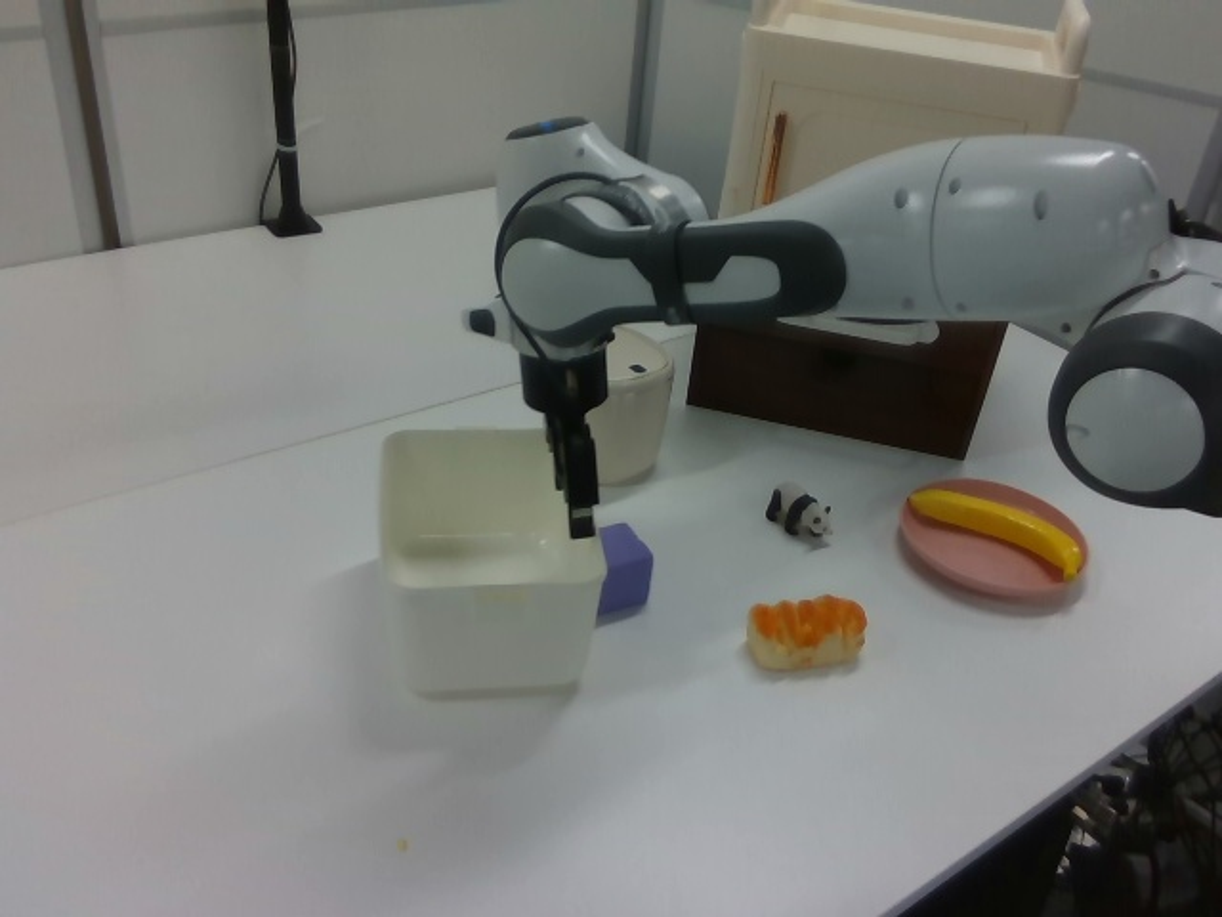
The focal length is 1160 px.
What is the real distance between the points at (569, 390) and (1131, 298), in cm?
45.4
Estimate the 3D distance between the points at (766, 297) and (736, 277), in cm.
2.2
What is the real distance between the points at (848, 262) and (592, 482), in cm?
34.1
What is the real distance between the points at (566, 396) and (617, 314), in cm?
19.9
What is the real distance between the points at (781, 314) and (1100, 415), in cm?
20.2
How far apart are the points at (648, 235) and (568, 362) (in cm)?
26.0
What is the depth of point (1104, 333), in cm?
61.0
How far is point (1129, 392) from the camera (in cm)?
58.3
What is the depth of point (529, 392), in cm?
97.6
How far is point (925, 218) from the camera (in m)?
0.674
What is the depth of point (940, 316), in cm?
71.0
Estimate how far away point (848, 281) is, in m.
0.701
